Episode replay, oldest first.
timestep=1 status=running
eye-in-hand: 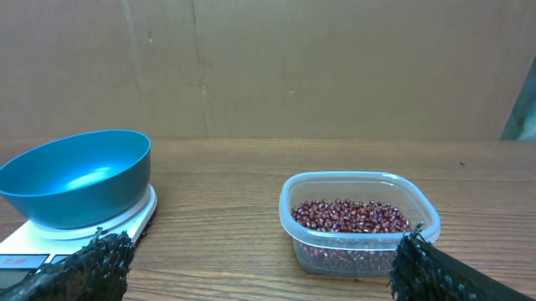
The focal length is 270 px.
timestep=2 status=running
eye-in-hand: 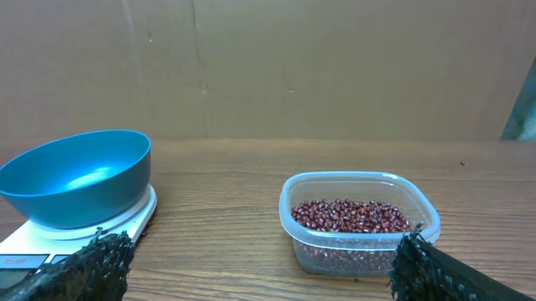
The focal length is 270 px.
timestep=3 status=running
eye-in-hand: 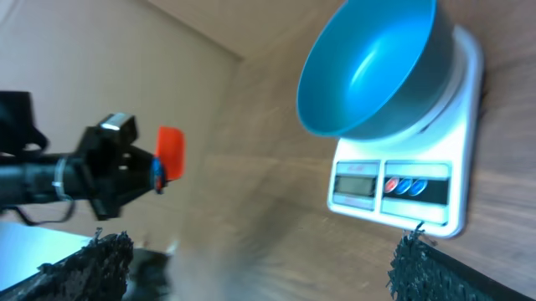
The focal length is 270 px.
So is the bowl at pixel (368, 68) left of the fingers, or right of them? right
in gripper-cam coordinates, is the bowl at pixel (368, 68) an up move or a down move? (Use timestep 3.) up
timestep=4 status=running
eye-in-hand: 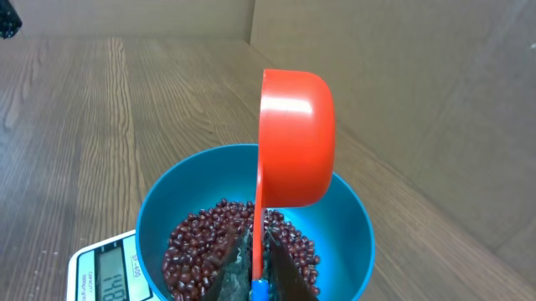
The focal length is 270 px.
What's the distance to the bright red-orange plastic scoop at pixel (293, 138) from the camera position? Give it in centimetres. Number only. 9.4
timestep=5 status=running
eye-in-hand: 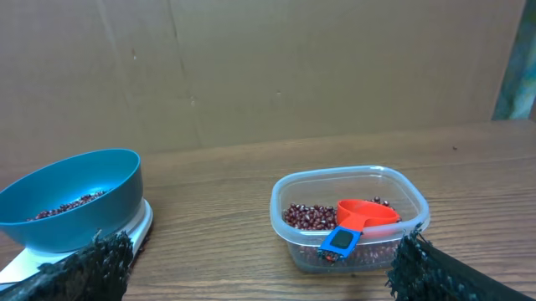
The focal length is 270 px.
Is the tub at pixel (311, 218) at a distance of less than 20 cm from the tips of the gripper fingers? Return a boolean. False
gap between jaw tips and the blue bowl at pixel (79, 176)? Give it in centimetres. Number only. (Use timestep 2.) 41.1
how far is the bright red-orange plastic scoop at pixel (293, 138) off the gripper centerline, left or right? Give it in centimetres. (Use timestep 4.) right: 1.0
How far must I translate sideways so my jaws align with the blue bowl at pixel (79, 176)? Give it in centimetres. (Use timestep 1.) left: 27.7
